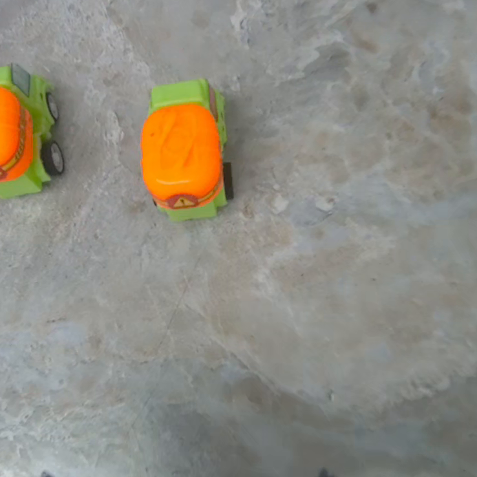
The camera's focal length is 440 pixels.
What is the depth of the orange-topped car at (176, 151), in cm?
13.6
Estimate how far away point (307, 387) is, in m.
0.15
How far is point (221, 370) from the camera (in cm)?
15.1
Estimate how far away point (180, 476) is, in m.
0.14
